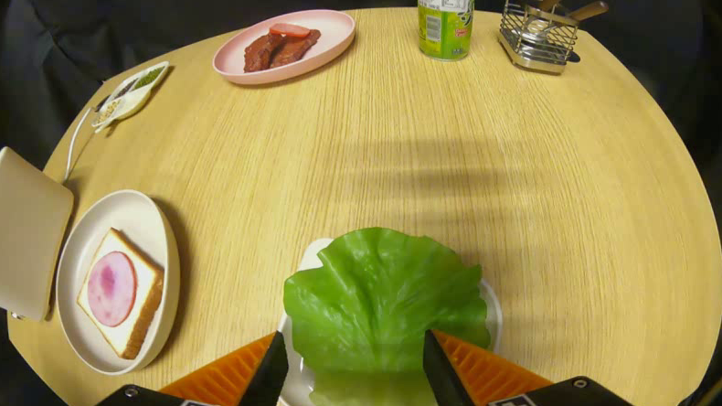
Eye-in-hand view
For the bread at (122, 292) versus pixel (405, 50), the deeper object is pixel (405, 50).
The z-distance from the camera to pixel (285, 144) is 11 inches.
Measured from the camera, pixel (147, 311) is 7 inches away.
In the depth comparison of pixel (331, 168) and pixel (340, 43), the closer one is pixel (331, 168).
The distance from the camera to pixel (253, 135) is 11 inches.
